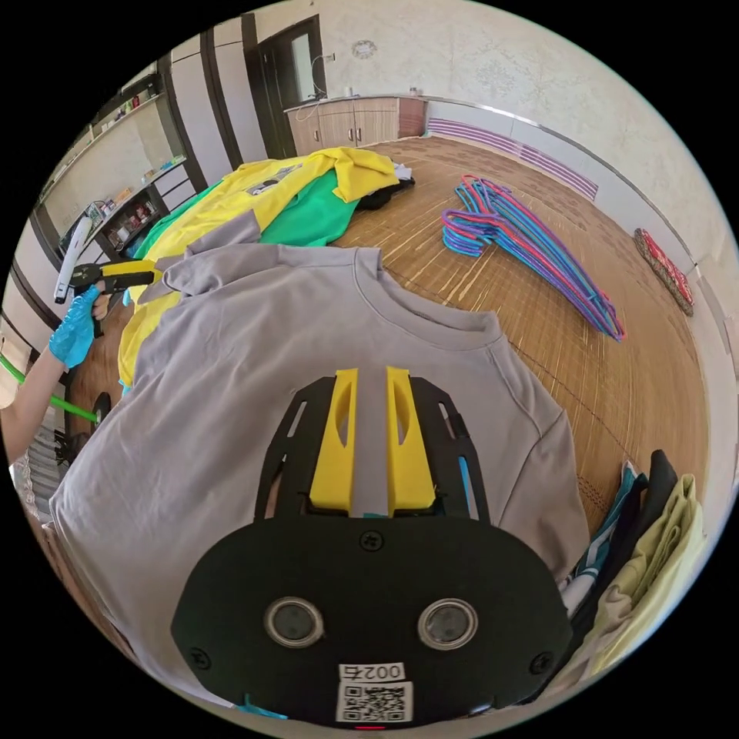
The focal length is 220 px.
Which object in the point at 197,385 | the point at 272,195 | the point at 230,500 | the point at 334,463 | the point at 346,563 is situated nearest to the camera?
the point at 346,563

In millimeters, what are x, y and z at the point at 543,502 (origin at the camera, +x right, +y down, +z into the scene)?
(185, 137, 160)

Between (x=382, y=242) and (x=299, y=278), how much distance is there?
16.9cm

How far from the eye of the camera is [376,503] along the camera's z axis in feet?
0.552

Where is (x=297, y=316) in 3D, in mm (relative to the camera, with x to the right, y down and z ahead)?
(-89, -69, 244)

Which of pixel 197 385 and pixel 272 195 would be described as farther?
pixel 272 195

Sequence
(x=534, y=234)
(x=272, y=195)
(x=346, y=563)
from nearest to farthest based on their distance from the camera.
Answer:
(x=346, y=563), (x=272, y=195), (x=534, y=234)

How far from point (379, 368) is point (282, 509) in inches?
7.07

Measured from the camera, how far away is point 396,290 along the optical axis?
0.867ft

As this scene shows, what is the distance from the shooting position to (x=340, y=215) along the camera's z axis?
0.335m

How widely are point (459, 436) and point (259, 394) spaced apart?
0.639 feet

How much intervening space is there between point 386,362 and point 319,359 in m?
0.073

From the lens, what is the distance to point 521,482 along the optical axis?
17.1cm

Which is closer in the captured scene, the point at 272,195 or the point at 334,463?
the point at 334,463

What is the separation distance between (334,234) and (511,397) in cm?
37.6

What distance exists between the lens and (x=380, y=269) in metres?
0.274

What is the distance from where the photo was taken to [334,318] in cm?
24.6

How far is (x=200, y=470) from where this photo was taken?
6.41 inches

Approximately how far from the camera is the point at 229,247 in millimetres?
255

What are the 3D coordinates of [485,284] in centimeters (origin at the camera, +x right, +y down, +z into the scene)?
(17.9, -14.1, 29.4)

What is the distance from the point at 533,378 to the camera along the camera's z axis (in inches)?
8.47

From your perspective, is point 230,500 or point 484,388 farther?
point 484,388

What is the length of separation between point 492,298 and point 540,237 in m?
0.286
